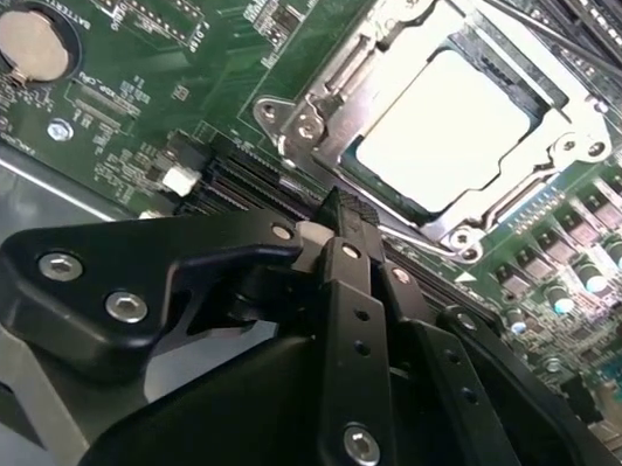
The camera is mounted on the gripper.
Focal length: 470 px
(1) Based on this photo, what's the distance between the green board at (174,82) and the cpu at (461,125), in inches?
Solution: The distance is about 3.6 in.
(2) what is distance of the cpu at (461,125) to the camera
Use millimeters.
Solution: Estimated at 145 mm.
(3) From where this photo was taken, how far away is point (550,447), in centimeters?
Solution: It's about 9.1 cm away.
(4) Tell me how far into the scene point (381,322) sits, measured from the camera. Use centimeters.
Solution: Close to 9.6 cm.
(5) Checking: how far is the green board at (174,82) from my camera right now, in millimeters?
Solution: Roughly 147 mm.
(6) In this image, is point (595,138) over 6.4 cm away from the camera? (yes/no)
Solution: Yes
